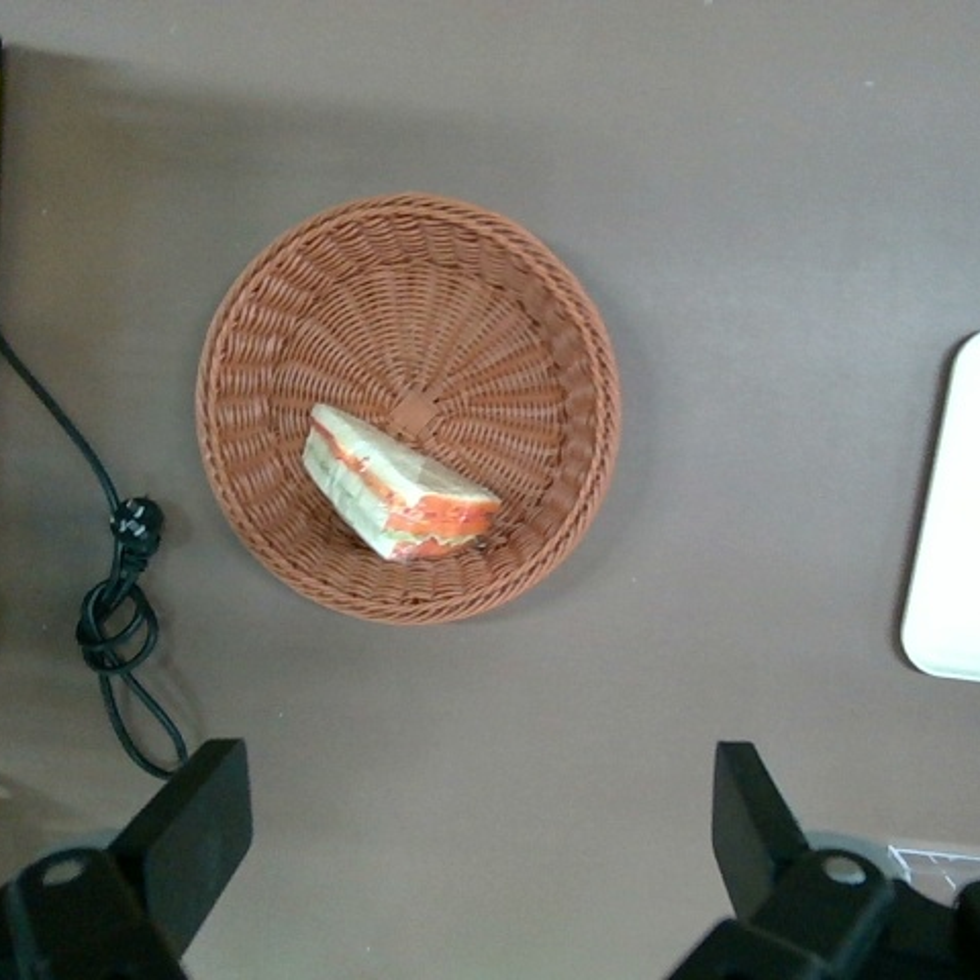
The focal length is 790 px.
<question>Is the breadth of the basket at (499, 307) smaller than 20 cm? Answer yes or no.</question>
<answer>No</answer>
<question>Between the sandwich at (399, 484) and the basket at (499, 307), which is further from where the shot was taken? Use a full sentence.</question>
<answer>Between the sandwich at (399, 484) and the basket at (499, 307), the one that lies farther from the camera is the basket.</answer>
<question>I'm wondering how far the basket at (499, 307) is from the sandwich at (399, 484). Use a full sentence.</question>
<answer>distance from the sandwich at (399, 484) to the basket at (499, 307) is roughly 6.5 in</answer>
